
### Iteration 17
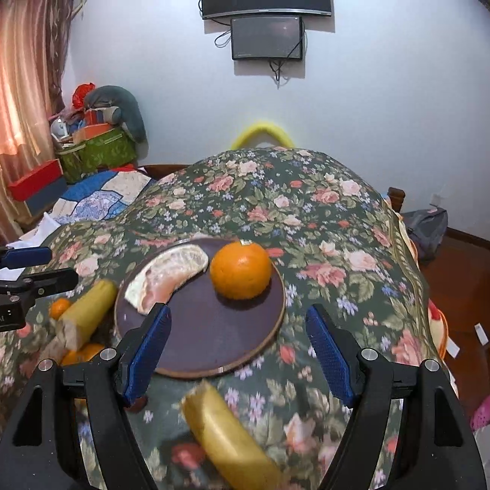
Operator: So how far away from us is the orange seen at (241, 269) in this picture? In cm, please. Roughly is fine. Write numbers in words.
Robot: twenty-three centimetres
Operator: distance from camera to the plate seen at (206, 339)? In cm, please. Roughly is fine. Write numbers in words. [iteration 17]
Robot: twenty-two centimetres

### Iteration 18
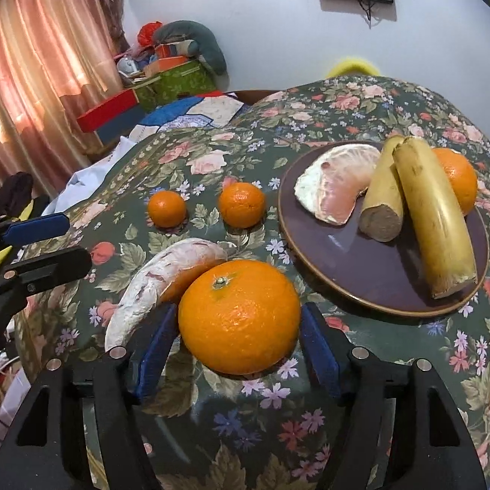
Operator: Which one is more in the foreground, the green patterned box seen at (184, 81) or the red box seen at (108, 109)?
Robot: the red box

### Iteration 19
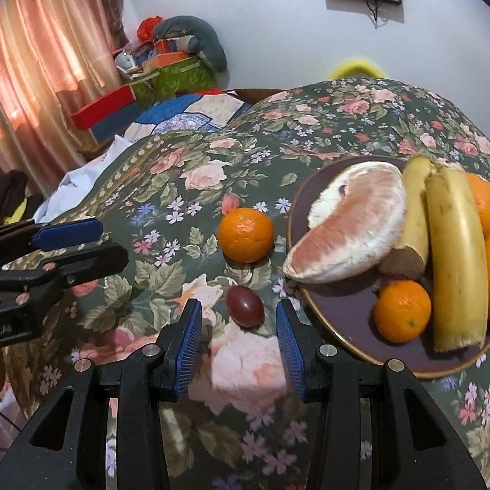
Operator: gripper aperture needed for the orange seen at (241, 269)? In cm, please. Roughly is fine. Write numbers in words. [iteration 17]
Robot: seven centimetres
